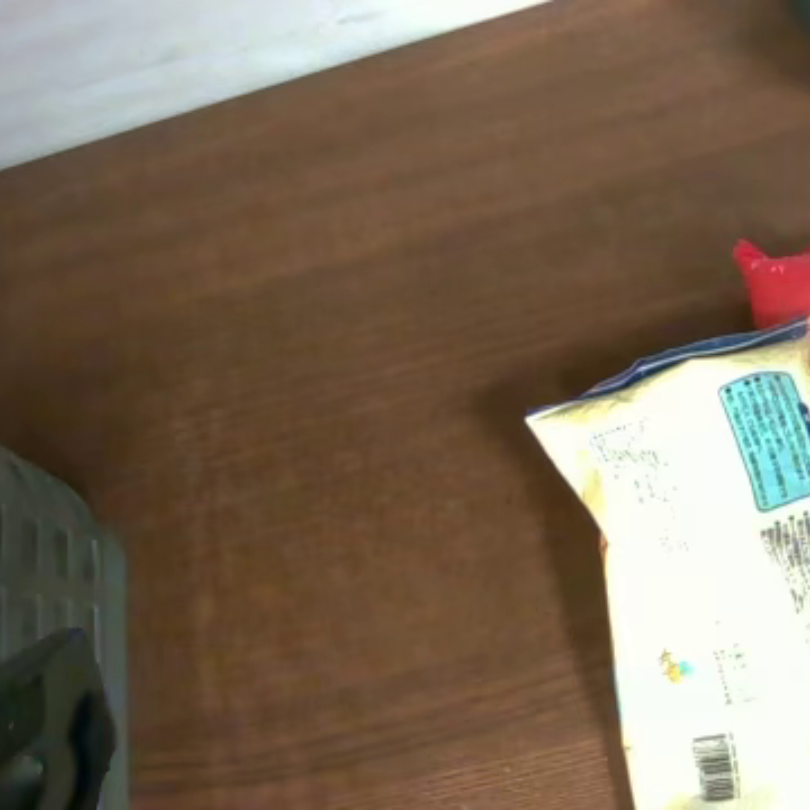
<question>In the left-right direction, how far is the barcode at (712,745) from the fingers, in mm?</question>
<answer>Looks like 104 millimetres right.</answer>
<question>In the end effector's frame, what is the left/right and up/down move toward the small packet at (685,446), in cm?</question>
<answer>You'd move 9.8 centimetres right and 8.6 centimetres down.</answer>
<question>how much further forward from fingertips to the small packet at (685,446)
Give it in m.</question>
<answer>Close to 0.213 metres.</answer>
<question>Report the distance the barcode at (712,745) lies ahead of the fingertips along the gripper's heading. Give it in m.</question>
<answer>0.141 metres or so.</answer>
